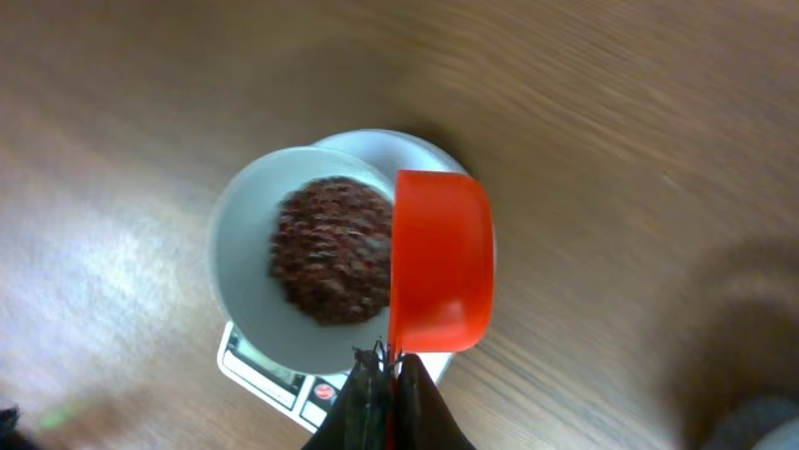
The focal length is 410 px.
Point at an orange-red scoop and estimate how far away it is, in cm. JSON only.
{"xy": [440, 261], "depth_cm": 10.8}
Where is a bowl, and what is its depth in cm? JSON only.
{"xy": [244, 255], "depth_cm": 24.4}
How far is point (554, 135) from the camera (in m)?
0.254
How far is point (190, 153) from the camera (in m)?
0.325
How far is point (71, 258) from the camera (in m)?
0.366
